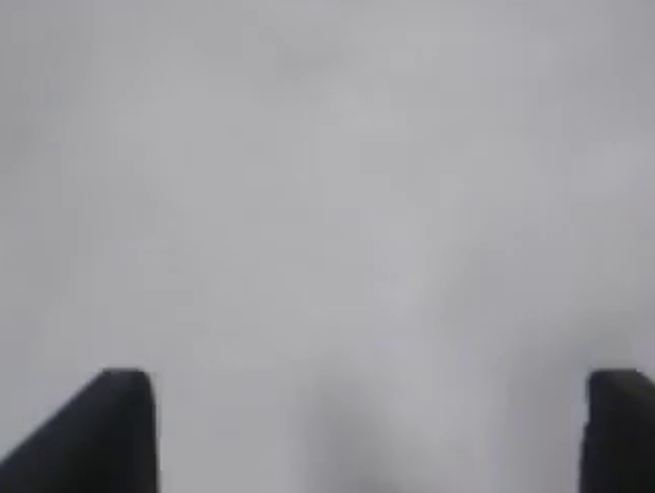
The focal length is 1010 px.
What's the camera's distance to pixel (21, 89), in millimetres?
Approximately 209 mm.
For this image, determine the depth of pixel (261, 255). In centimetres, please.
The depth is 19.4 cm.
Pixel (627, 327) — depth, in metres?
Estimated at 0.175 m.
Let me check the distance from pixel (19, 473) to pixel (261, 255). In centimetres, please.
Approximately 10.3 cm.
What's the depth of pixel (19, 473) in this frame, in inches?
3.7 in from the camera.
